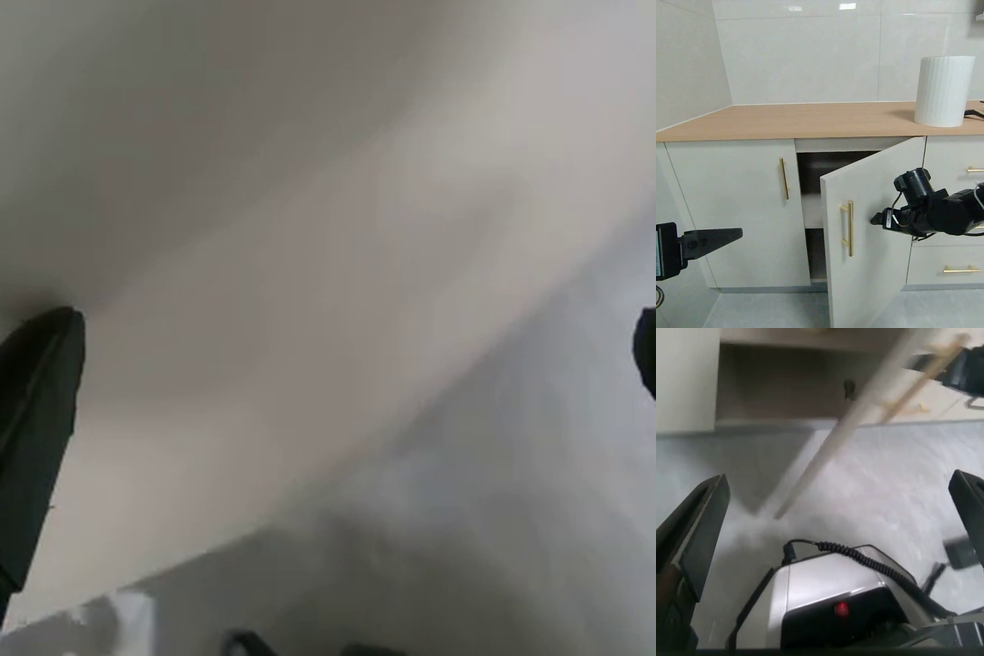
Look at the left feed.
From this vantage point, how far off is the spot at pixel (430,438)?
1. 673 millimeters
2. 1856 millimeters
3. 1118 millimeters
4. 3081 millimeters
1.

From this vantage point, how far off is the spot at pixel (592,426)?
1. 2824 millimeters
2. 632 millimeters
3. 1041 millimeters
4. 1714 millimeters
2.

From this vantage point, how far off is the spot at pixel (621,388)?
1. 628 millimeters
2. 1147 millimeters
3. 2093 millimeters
1.

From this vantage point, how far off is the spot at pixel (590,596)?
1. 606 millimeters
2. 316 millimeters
1.

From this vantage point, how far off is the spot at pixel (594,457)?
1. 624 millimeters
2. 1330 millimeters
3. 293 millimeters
1.

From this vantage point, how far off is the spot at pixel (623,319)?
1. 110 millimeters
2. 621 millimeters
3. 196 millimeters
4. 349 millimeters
2.

